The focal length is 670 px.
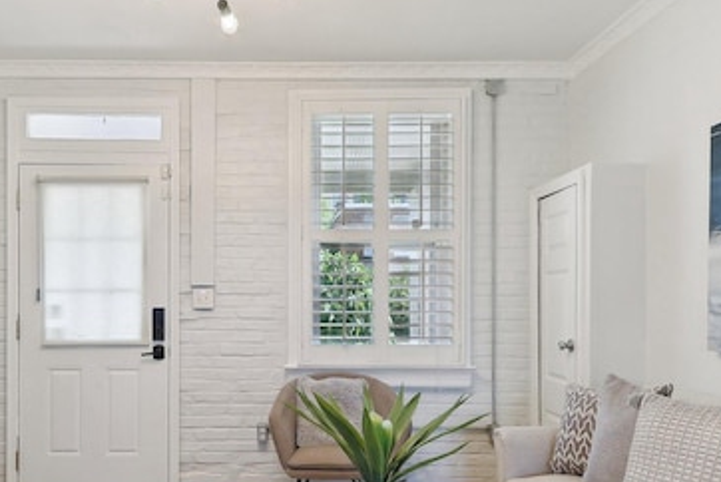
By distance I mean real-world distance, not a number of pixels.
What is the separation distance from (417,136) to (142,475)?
8.54 feet

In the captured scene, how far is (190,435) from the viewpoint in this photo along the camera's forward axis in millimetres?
3807

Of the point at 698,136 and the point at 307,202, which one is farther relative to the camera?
the point at 307,202

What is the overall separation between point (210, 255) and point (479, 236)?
1.62m

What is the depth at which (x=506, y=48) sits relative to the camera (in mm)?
3990

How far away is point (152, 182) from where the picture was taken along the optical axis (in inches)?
153

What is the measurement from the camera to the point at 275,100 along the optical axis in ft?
13.3

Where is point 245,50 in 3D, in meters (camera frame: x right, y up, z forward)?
(-0.66, 1.07, 3.80)

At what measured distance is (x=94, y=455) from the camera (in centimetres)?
370

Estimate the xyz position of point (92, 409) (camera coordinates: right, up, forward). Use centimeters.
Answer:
(-158, -99, 372)

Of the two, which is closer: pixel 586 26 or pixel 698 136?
pixel 698 136

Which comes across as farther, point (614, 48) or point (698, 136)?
point (614, 48)

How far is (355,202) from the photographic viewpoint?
4.05 metres

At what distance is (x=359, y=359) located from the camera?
3.94m

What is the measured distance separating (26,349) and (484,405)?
108 inches

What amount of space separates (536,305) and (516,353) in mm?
353

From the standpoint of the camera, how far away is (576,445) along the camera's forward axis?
293 centimetres

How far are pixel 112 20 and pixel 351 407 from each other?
239 centimetres

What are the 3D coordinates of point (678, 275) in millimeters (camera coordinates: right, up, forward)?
(1364, -164, 3132)

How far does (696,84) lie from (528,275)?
140cm

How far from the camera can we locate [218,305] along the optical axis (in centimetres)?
389
